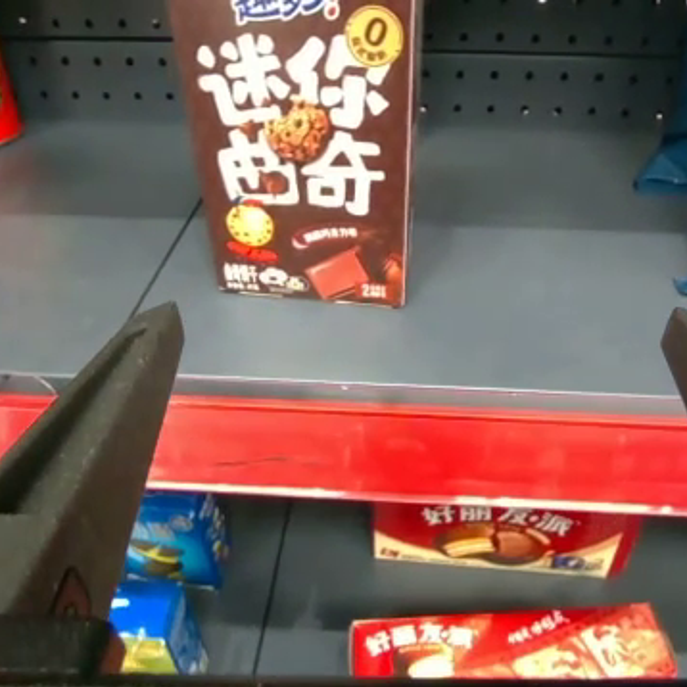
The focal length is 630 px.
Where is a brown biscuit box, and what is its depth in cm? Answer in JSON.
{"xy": [298, 66], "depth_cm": 24.9}
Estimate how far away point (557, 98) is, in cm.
49.0
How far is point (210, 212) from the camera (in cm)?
28.9
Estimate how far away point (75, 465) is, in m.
0.082
